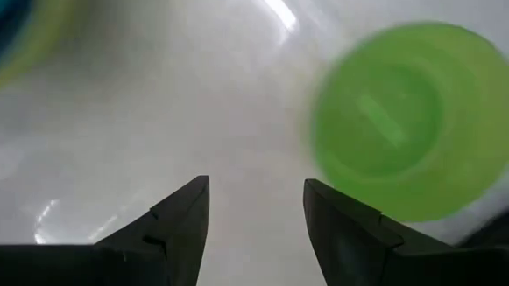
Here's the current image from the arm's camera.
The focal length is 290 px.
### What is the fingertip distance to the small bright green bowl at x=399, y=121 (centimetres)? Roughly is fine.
15 cm

